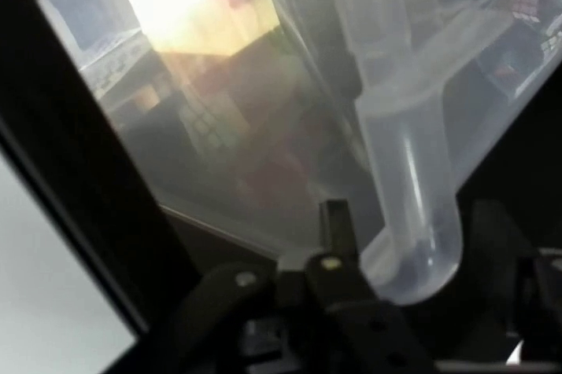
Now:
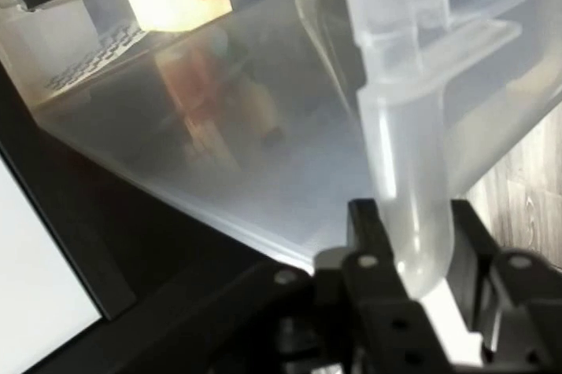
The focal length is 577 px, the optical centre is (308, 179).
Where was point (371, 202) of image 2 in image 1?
moved
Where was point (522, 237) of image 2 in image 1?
hidden
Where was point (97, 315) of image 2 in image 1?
out of view
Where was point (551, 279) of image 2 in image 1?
on the gripper
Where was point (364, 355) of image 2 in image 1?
on the gripper
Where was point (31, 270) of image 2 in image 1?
out of view
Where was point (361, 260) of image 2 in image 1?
on the gripper
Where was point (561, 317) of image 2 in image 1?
on the gripper
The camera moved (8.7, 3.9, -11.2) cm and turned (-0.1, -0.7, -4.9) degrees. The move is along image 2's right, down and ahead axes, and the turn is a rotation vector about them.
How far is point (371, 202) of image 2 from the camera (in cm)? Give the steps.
Match in image 1: it moved, so can't triangulate
Depth ≈ 16.2 cm
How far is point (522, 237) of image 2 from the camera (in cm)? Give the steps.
Match in image 1: hidden, so can't triangulate
Depth ≈ 191.1 cm
